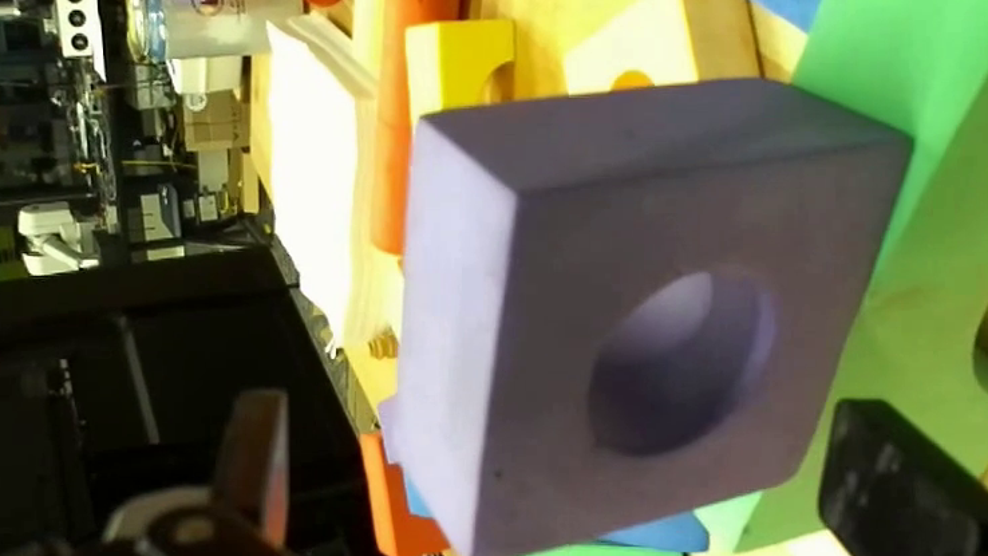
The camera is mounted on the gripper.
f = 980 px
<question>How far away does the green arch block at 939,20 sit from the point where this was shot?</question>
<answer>Its depth is about 15.9 cm.</answer>
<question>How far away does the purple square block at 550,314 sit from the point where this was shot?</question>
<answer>Its depth is about 15.1 cm.</answer>
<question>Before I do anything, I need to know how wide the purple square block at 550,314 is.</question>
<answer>My estimate is 8.4 cm.</answer>
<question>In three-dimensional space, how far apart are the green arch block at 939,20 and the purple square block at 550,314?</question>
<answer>That's roughly 8.0 cm.</answer>
